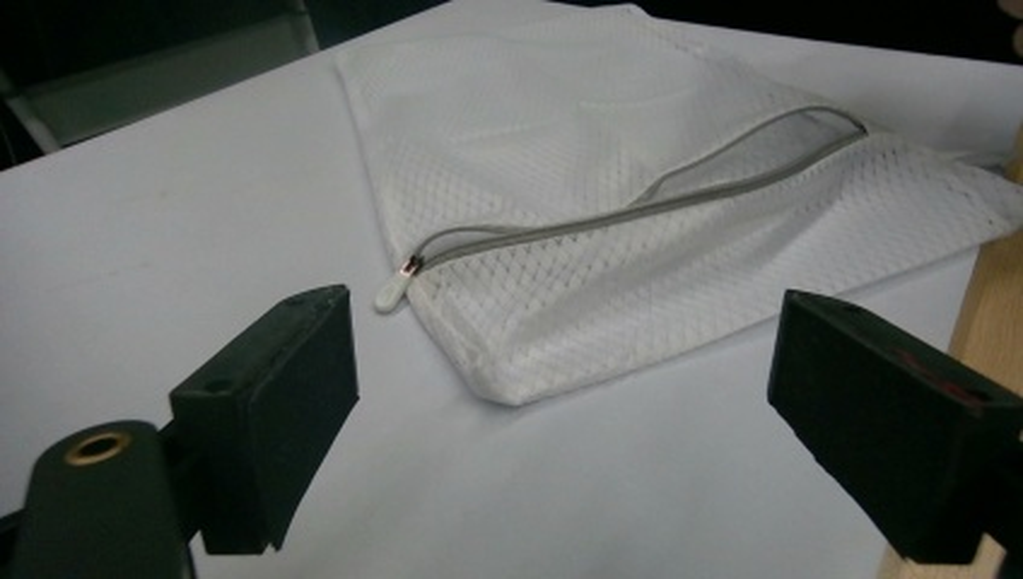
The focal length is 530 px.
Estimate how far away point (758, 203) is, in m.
0.261
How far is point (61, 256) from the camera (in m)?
0.272
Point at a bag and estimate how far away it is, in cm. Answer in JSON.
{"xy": [618, 186], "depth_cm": 27.8}
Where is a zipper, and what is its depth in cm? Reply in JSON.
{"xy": [505, 235], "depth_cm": 24.6}
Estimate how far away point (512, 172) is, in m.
0.295
